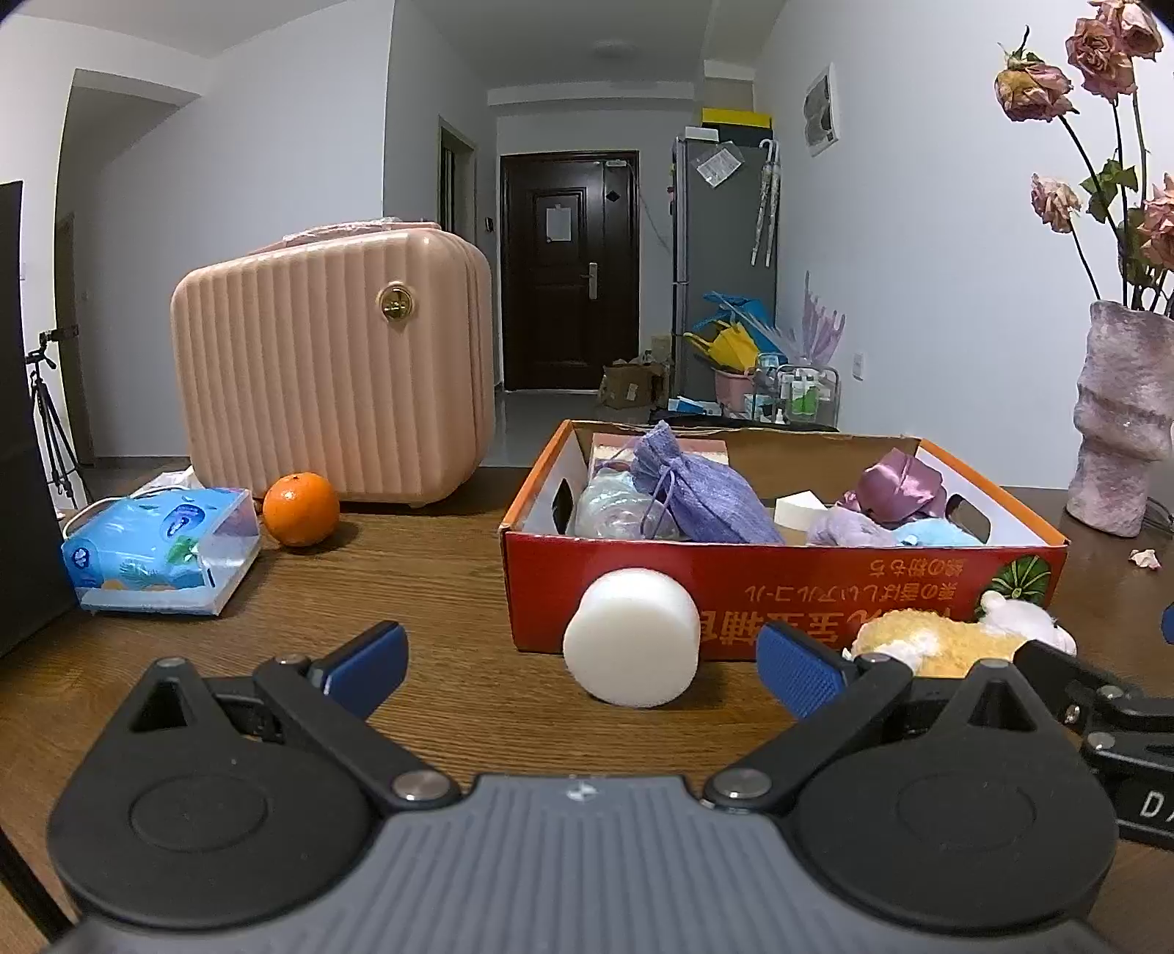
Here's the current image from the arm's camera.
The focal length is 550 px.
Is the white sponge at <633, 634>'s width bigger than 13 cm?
No
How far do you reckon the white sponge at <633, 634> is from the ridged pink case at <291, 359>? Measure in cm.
36.4
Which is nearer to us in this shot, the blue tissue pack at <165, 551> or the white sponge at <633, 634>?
white sponge
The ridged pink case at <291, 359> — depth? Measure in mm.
407
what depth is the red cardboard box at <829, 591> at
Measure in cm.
24.9
